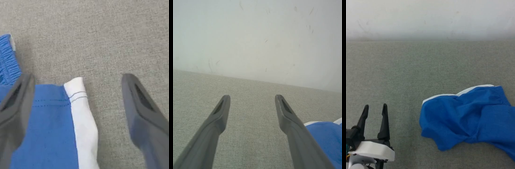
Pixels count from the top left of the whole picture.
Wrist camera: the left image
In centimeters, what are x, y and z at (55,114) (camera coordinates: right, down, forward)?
(-2.5, 2.5, 19.6)

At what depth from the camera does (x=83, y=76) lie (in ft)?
0.71

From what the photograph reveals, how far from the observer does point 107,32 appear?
236 millimetres

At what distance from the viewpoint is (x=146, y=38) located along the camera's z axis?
0.22 m

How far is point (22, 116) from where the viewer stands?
0.291 ft

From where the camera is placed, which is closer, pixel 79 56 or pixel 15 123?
pixel 15 123

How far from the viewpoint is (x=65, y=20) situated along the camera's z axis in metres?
0.26

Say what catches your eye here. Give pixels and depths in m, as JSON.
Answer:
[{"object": "gathered elastic hem", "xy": [6, 59], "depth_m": 0.232}]

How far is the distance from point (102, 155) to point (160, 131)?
0.377ft

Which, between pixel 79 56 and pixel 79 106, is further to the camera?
pixel 79 56

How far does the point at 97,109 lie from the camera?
0.20 meters

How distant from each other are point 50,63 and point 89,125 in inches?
3.24

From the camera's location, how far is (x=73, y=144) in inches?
7.05

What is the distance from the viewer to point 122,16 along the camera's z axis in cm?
24.3

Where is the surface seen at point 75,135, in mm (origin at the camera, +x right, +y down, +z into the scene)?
(-7, 40, 184)

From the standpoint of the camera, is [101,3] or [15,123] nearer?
[15,123]

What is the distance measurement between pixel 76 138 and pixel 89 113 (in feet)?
0.07

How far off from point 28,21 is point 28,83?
0.19 m
